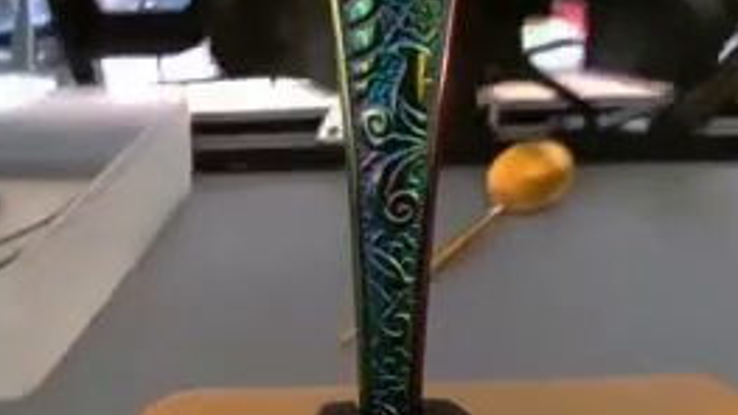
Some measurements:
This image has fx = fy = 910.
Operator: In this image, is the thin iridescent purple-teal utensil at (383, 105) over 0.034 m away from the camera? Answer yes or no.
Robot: yes
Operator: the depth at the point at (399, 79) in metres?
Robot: 0.083
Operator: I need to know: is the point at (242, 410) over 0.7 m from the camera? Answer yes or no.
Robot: no
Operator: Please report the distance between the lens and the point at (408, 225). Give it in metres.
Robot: 0.088
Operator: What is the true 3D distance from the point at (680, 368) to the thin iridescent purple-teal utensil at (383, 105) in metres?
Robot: 0.348
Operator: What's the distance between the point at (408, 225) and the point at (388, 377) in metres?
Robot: 0.017
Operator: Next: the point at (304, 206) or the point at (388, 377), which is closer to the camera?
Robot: point at (388, 377)
